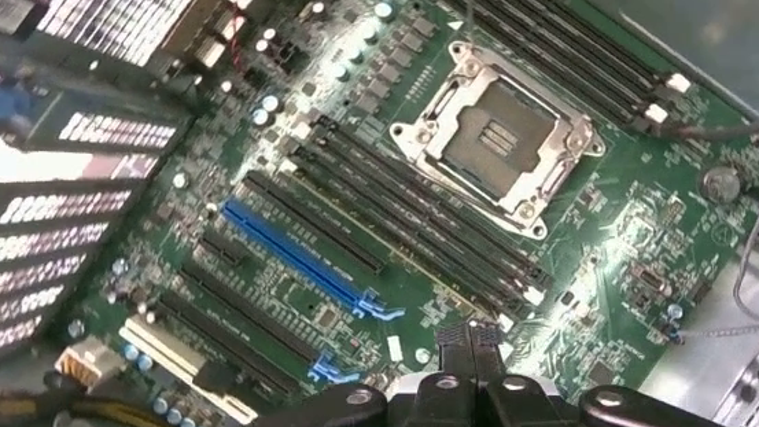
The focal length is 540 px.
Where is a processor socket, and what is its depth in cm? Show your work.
Position in the image: (496, 139)
Endpoints: (435, 96), (561, 184)
Size in the image = sqrt((561 - 435)^2 + (184 - 96)^2) = 154 px
Actual size ≈ 8.4 cm
Distance = focal length * actual size / size in the image = 540 * 8.4 / 154 = 29.5 cm
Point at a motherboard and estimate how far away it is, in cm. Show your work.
Position in the image: (423, 153)
Endpoints: (204, 100), (649, 369)
Size in the image = sqrt((649 - 204)^2 + (369 - 100)^2) = 520 px
Actual size ≈ 28.9 cm
Distance = focal length * actual size / size in the image = 540 * 28.9 / 520 = 30.0 cm
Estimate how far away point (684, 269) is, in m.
0.299
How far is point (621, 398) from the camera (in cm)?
9.5
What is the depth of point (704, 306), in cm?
30.0
